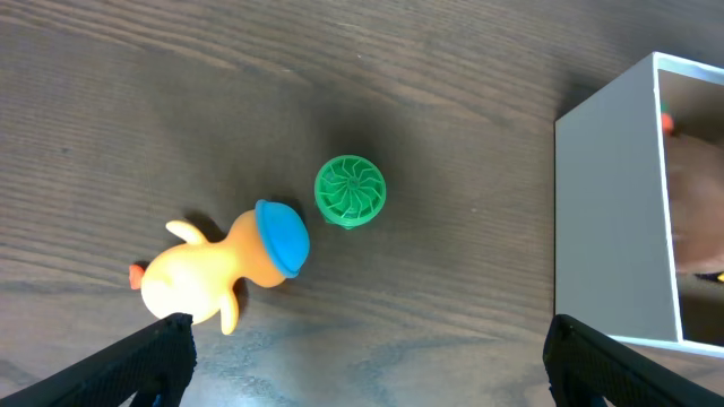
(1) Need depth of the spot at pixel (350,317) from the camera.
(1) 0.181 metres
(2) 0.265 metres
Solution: (2)
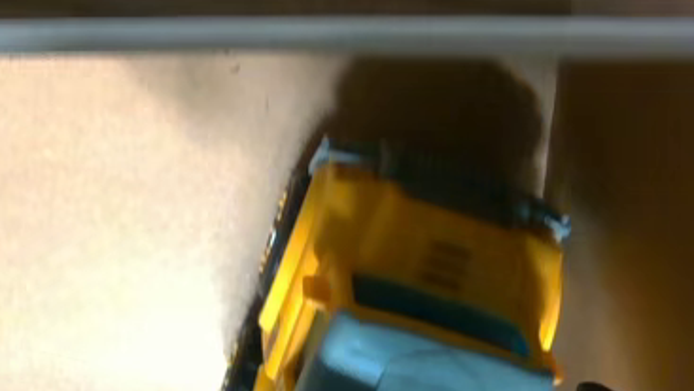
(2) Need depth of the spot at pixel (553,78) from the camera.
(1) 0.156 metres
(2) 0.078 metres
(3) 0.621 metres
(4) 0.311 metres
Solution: (1)
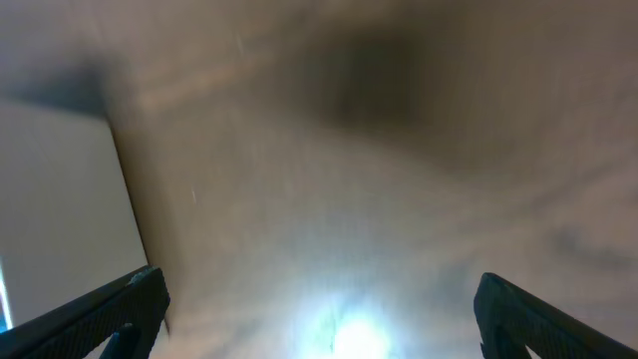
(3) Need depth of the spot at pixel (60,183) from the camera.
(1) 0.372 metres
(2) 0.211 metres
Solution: (2)
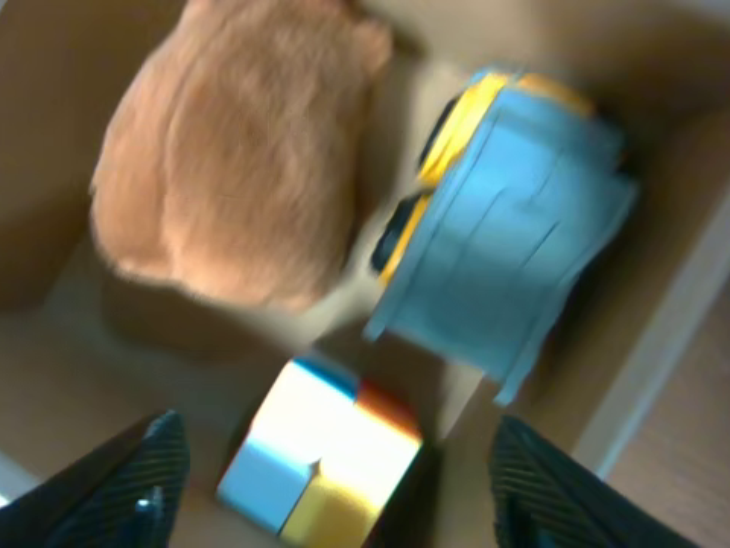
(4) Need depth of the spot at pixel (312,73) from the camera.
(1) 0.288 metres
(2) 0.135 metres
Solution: (2)
